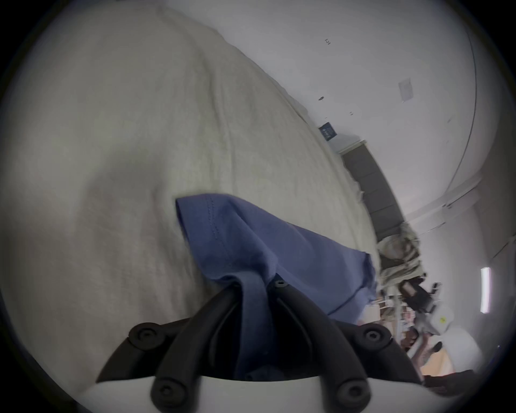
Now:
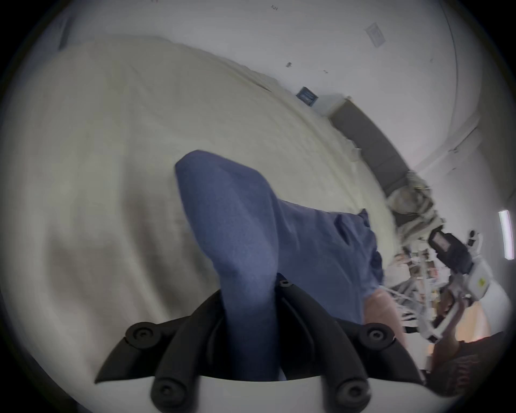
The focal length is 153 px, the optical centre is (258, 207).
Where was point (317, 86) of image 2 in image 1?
[339, 125]
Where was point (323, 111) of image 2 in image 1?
[337, 149]
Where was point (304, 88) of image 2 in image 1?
[327, 123]
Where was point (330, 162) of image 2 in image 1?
[344, 201]
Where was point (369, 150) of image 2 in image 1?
[371, 195]
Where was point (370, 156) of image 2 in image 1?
[370, 201]
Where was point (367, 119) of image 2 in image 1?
[376, 166]
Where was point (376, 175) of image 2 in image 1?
[372, 219]
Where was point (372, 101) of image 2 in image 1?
[384, 149]
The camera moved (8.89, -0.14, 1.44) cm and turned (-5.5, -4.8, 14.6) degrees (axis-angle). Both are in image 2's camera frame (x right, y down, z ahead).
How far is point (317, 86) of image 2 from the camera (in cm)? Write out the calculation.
Match in image 1: (339, 125)
Lens distortion: too large to triangulate
Estimated depth ≈ 90.8 cm
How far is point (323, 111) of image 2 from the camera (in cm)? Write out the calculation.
Match in image 1: (337, 149)
Lens distortion: too large to triangulate
Estimated depth ≈ 114.1 cm
